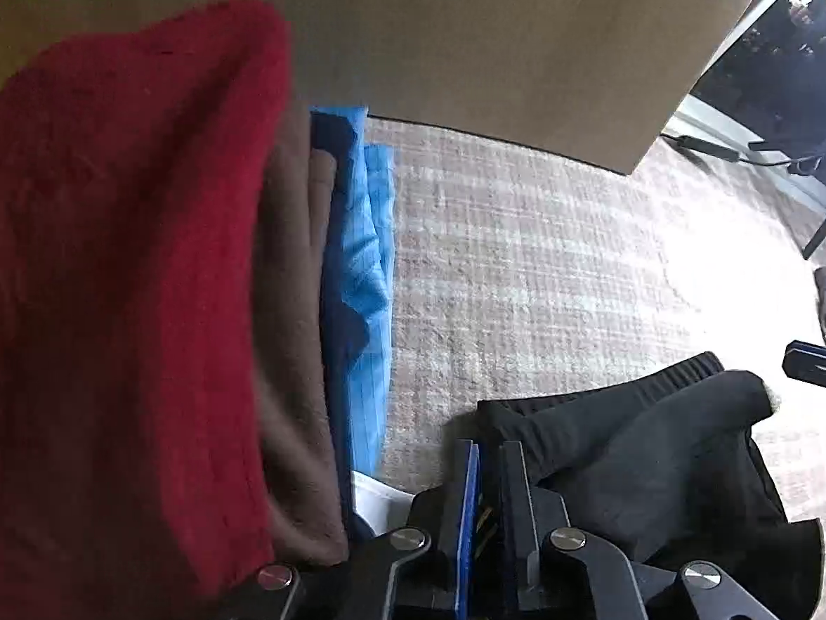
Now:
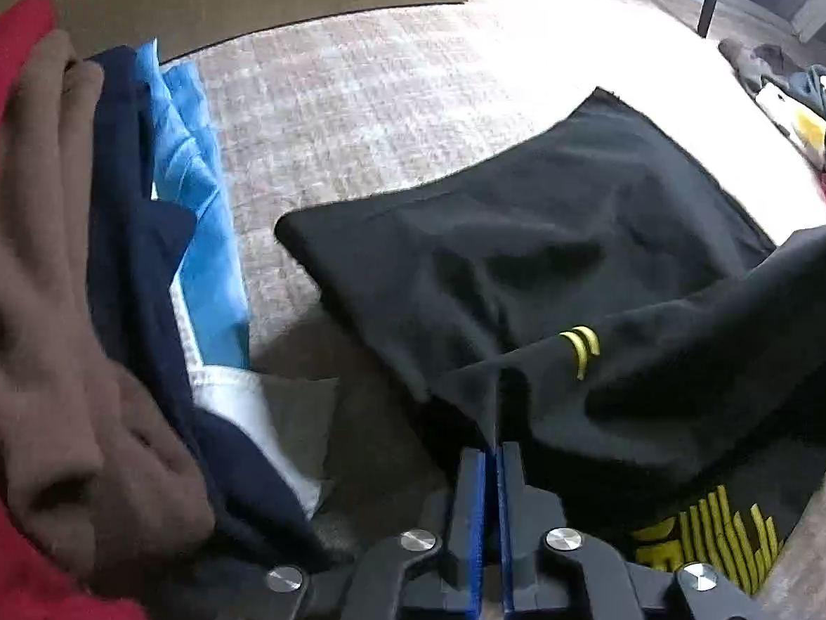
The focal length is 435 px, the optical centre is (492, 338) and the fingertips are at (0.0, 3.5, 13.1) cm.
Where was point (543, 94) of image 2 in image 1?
[658, 303]
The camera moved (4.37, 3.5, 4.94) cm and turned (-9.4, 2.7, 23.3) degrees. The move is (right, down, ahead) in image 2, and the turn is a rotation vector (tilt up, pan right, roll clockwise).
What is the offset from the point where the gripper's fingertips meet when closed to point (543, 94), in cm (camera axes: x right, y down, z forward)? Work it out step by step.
Same point in image 1: (658, 303)
Lens distortion: too large to triangulate
Depth ≈ 23.2 cm
Right of the camera ≈ 3.1 cm
Down from the camera ≈ -14.7 cm
Offset = (right, down, depth) − fingertips = (3.1, -14.7, 23.2) − (0.0, 3.5, 13.1) = (3.1, -18.2, 10.1) cm
Is that point where the fingertips would close? no
